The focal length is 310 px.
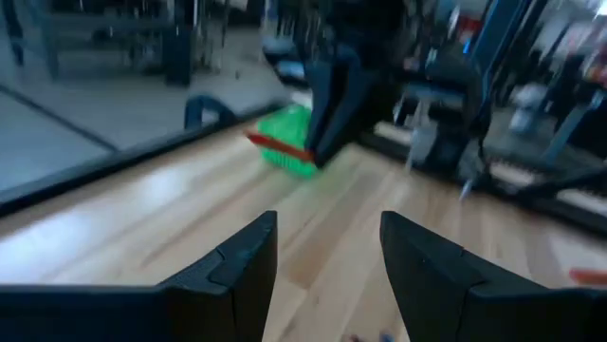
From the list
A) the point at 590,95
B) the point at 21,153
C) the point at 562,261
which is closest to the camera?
the point at 562,261

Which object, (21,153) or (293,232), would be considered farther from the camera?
(21,153)

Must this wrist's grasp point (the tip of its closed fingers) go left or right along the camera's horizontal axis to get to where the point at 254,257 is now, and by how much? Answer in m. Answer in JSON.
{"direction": "left", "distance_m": 0.022}

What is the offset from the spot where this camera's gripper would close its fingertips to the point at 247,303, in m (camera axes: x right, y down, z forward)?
(-0.023, 0.009, -0.044)

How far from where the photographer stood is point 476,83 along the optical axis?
0.642 ft

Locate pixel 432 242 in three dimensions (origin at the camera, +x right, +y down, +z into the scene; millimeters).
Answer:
(32, 18, 79)

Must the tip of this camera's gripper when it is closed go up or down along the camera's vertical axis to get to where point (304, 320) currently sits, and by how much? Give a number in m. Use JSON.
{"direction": "down", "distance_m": 0.106}

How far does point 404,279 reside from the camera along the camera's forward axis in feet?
0.281

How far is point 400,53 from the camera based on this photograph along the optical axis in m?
0.237

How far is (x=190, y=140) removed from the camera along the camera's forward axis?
18.99 inches

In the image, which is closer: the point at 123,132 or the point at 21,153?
the point at 21,153

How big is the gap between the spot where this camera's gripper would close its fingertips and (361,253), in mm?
256

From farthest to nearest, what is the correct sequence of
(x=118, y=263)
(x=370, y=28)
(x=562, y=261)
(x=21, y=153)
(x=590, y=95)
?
(x=21, y=153), (x=590, y=95), (x=562, y=261), (x=118, y=263), (x=370, y=28)

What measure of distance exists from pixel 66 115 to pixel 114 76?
1096 mm

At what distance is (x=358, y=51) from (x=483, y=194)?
0.437 m

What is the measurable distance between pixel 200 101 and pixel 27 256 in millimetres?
363

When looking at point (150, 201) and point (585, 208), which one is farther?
point (585, 208)

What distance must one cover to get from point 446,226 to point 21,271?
0.468m

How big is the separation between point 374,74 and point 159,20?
378.9cm

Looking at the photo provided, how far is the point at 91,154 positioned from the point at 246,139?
1881 mm

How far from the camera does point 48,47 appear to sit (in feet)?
8.929

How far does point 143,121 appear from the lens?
245.6 centimetres

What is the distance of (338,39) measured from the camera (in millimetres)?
248

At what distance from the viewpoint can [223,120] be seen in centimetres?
55.6

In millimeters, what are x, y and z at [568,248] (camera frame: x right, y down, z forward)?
(390, 111, 450)

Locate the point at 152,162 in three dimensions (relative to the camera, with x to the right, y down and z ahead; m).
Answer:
(-0.210, -0.014, 0.419)

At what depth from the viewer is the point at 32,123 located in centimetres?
212.0
